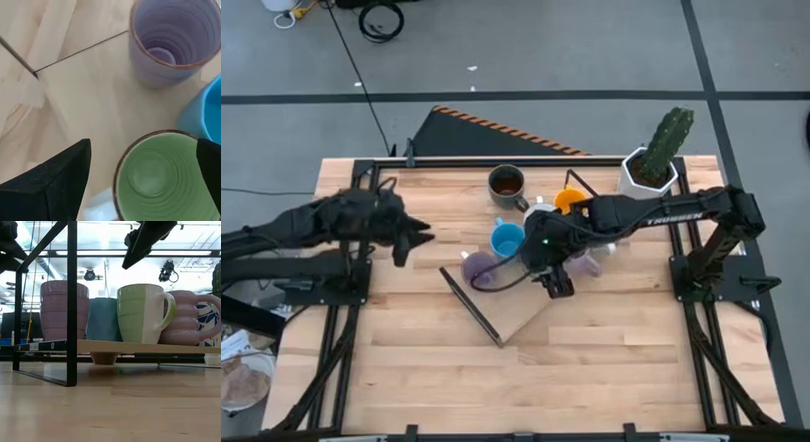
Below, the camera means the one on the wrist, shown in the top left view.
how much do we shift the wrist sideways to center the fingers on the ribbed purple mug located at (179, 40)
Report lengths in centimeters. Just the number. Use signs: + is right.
5.3

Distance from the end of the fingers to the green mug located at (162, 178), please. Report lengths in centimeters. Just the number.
15.8

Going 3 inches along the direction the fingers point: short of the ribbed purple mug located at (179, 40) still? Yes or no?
yes

